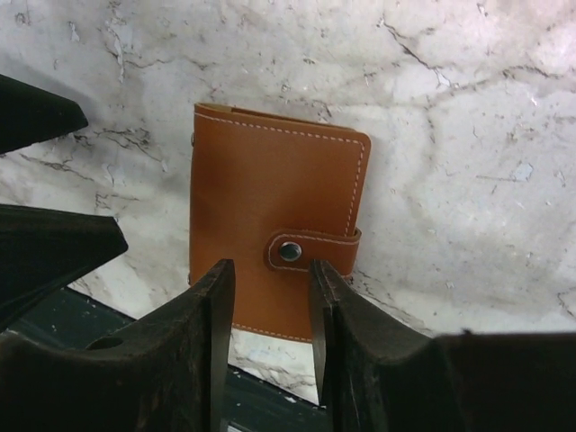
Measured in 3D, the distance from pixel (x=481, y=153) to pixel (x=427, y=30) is 5.3 centimeters.
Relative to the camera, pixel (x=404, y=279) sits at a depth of 18.5 centimeters.
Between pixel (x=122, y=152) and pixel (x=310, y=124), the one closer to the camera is pixel (x=310, y=124).
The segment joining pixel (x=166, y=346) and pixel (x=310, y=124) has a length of 10.9 centimeters.
